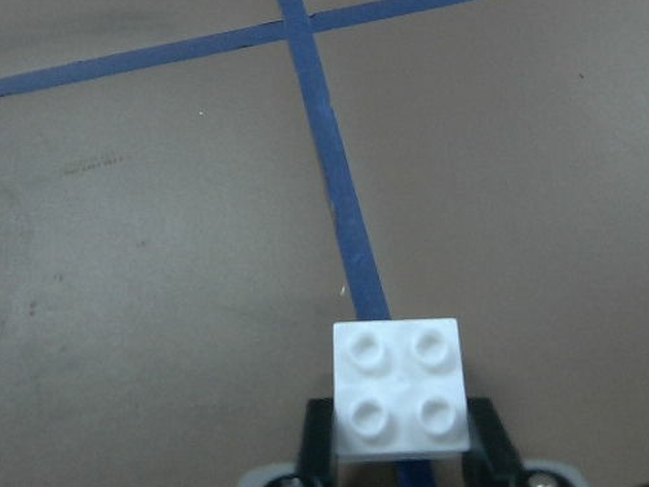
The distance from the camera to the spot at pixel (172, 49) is 9.2 inches.
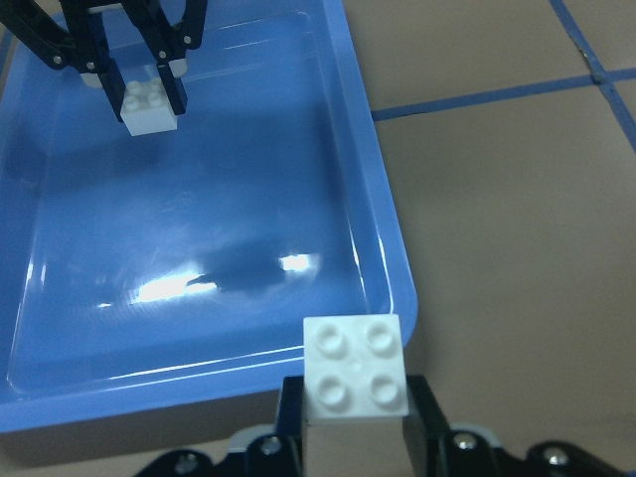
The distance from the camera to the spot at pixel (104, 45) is 11.2 inches.
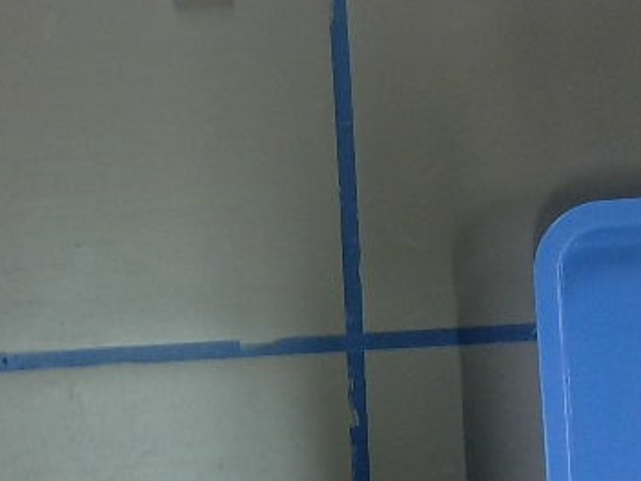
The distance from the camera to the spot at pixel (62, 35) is 18.4 inches.
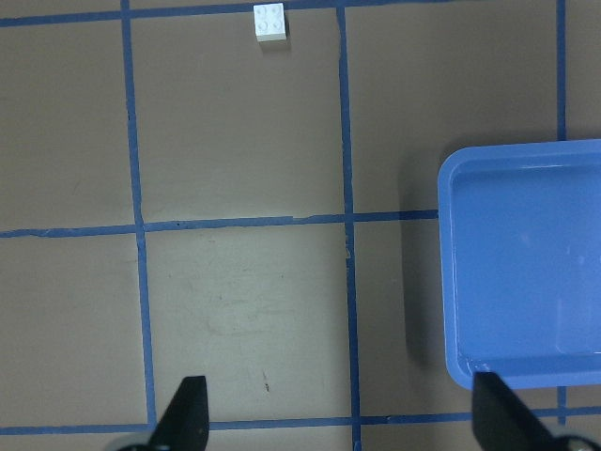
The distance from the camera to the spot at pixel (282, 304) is 20.0 inches.
